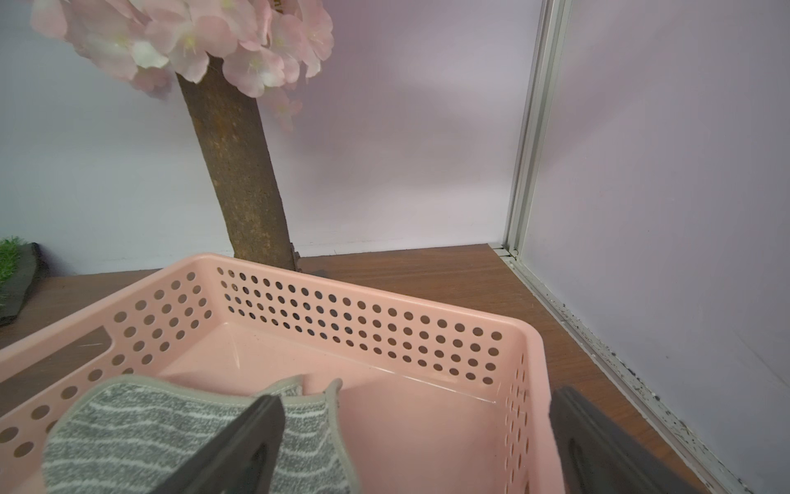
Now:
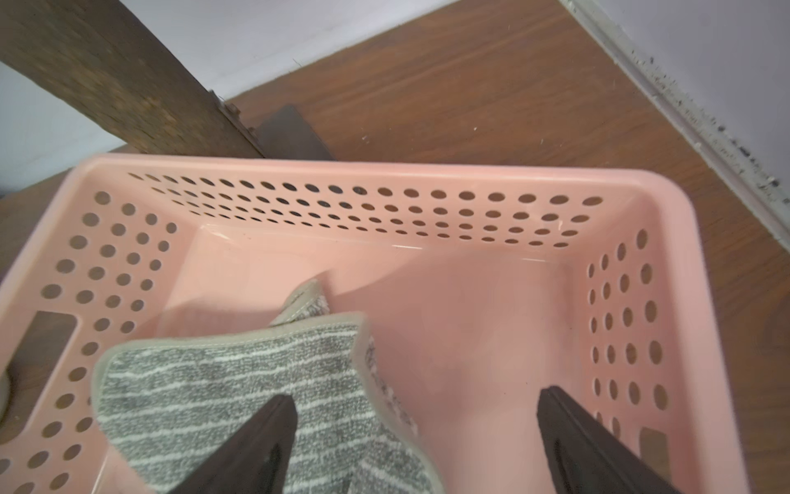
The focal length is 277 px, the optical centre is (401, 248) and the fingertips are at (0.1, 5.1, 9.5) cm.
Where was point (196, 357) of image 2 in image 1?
[175, 406]
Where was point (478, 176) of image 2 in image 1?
[432, 306]
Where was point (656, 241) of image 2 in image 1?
[527, 370]
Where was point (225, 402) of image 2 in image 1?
[178, 452]
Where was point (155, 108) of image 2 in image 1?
[265, 238]
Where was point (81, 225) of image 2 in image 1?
[169, 285]
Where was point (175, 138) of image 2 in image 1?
[263, 255]
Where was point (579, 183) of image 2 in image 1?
[487, 320]
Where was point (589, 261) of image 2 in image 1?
[505, 396]
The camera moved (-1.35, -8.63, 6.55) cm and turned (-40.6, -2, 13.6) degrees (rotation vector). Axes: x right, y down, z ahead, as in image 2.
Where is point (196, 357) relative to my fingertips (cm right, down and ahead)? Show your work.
In image 1: (175, 406)
Lens distortion: small
Corrected for the turn = (175, 406) rotated by (40.6, 2, -13.6) degrees = (239, 234)
Shift in y = 234 - 357 = -123 px
Pixels from centre = 234 - 248 = -14 px
Depth = (focal length × move down - pixels from centre × move ahead) / shift = (277 × (-8.63) - (-14) × 6.55) / (-123) = (-2390.51 - (-91.7)) / (-123) = -2298.81 / (-123) = 18.7 cm
Right of the camera ≈ -14.0 cm
Down from the camera ≈ 6.9 cm
From the fingertips = (right, down, depth) - fingertips = (-14.0, 6.9, 18.7) - (0.1, 5.1, 9.5) = (-14.1, 1.8, 9.2) cm
Between the fingers? no
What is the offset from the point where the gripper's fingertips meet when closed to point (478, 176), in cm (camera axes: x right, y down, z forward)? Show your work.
In image 1: (432, 306)
Lens distortion: small, but non-square pixels can throw off triangulation
Estimated depth ≈ 12.8 cm
Right of the camera ≈ 3.5 cm
Down from the camera ≈ -3.1 cm
From the fingertips = (right, down, depth) - fingertips = (3.5, -3.1, 12.8) - (0.1, 5.1, 9.5) = (3.4, -8.2, 3.3) cm
Between the fingers? no
